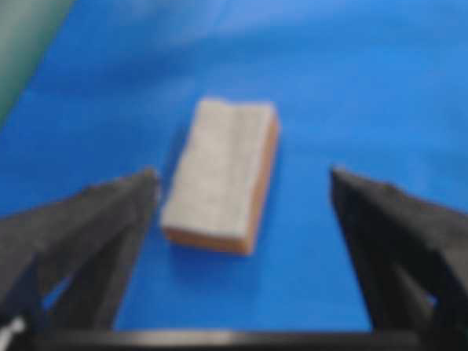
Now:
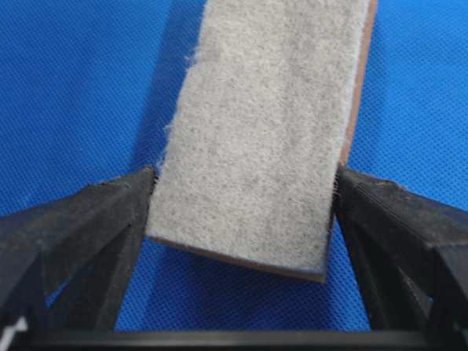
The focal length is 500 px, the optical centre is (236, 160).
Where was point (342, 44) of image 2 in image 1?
[250, 149]
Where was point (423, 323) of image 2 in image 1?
on the gripper
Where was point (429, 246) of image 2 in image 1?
on the gripper
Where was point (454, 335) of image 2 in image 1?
on the gripper
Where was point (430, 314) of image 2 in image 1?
on the gripper
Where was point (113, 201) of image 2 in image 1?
on the gripper
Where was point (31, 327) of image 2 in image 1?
on the gripper
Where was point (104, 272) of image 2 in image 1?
on the gripper
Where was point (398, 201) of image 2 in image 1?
on the gripper
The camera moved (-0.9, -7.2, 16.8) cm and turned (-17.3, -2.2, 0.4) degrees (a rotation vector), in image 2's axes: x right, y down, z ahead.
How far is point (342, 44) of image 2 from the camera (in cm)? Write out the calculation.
In image 1: (250, 149)
Lens distortion: small
Corrected for the turn = (250, 149) rotated by (17.3, 2.2, -0.4) degrees = (270, -8)
Shift in x = 270 - 342 = -72 px
Pixels from centre = 270 - 236 = 34 px
Depth = (focal length * move right - pixels from centre * move ahead) / shift = (500 * (-0.9) - 34 * 16.8) / (-72) = (-450 - 571.2) / (-72) = -1021.2 / (-72) = 14.2 cm
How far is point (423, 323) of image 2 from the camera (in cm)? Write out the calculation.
In image 1: it moves with the camera, so can't triangulate
Depth: about 12.1 cm
